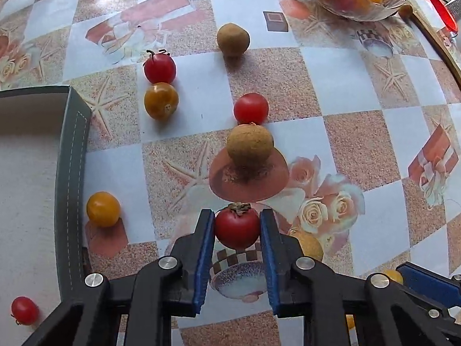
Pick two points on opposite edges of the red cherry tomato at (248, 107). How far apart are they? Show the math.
Real size ≈ 2.2 cm
Opposite edges: (233, 107), (268, 109)
Size in the image = √((268 - 233)² + (109 - 107)²) = 35 px
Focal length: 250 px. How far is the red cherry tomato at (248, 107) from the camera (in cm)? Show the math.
Depth = focal length · real size / size in the image = 250 · 2.2 / 35 = 15.7 cm
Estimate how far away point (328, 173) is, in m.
0.167
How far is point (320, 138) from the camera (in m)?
0.172
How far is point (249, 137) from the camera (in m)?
0.138
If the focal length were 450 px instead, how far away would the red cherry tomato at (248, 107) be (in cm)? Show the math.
Depth = focal length · real size / size in the image = 450 · 2.2 / 35 = 28.3 cm
